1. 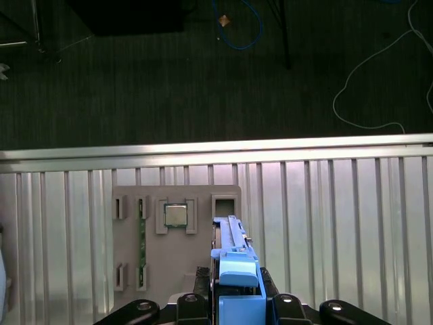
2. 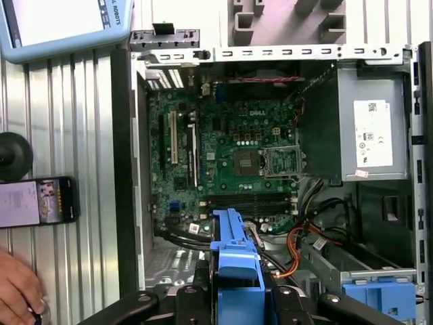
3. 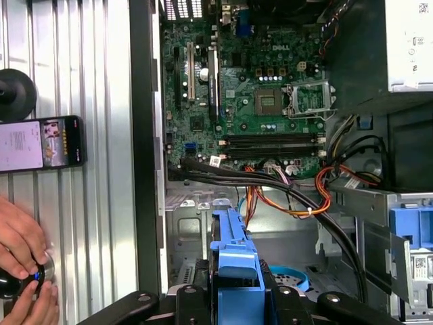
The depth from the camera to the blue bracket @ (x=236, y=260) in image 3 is 122 millimetres.
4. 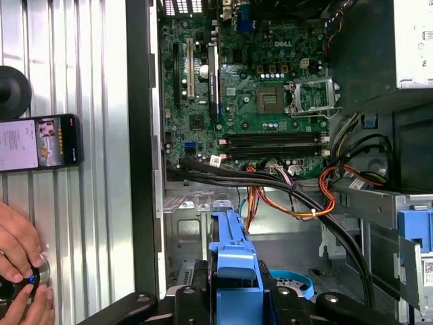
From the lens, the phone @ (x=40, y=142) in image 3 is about 410 millimetres away.
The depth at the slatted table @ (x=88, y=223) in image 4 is 413 millimetres.
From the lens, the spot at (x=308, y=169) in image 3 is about 413 millimetres away.
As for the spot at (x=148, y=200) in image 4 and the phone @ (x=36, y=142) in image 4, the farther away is the phone @ (x=36, y=142) in image 4.
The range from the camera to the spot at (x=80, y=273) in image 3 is 425 millimetres.
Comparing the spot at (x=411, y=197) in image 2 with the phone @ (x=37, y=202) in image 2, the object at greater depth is the phone @ (x=37, y=202) in image 2.
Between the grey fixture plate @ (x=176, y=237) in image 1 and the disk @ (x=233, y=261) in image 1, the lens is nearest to the disk.
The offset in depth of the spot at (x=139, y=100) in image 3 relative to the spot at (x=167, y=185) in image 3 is -162 millimetres.
